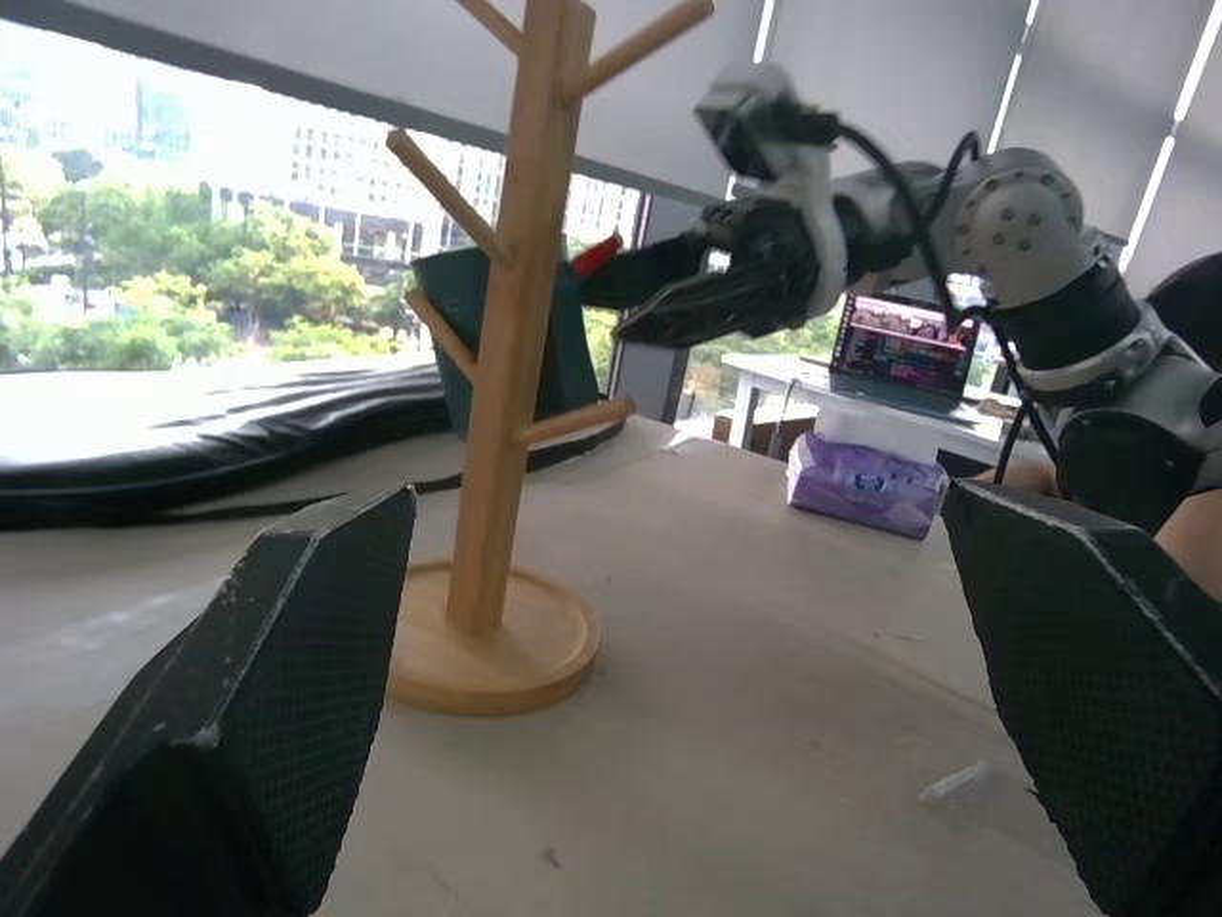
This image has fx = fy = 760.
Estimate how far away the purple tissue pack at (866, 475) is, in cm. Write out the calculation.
Real span: about 6.6 cm
Edges: (855, 521), (874, 449)
Apparent span = sqrt((874 - 855)^2 + (521 - 449)^2) = 74 px
Depth = focal length * real span / apparent span = 760 * 6.6 / 74 = 67.8 cm
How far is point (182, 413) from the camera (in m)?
0.531
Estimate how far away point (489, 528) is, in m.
0.327
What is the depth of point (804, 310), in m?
0.367
